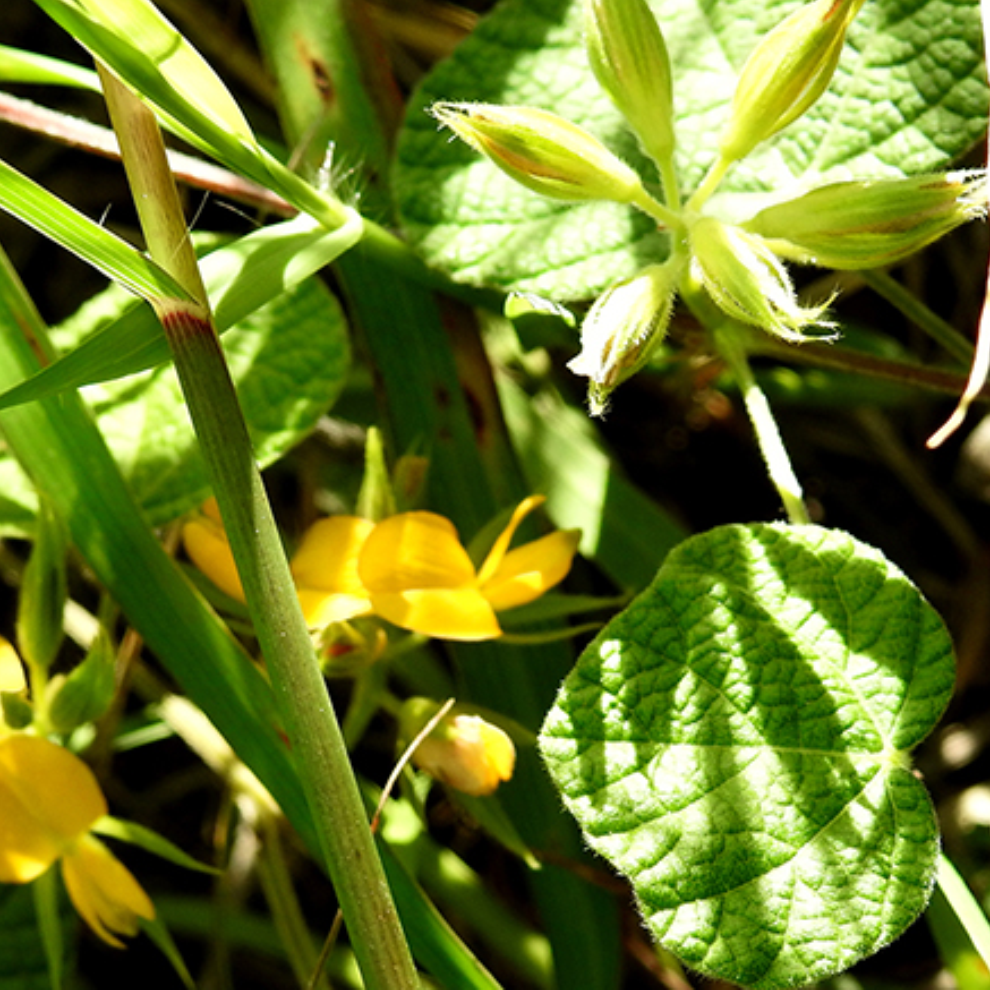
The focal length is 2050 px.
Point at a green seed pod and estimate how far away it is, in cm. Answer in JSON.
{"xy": [871, 218], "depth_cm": 10.7}
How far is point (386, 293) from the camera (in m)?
0.132
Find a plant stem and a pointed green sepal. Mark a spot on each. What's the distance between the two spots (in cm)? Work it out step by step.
Plant stem: pixel (753, 404), depth ≈ 12.0 cm
Pointed green sepal: pixel (628, 48), depth ≈ 11.1 cm
Gap in the image plane ≈ 2.1 cm
Depth gap = 12.0 − 11.1 = 0.9 cm
Total distance = √(gap in the image plane² + depth gap²) = √(2.1² + 0.9²) = 2.3 cm
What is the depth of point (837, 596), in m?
0.111
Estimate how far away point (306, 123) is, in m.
0.132
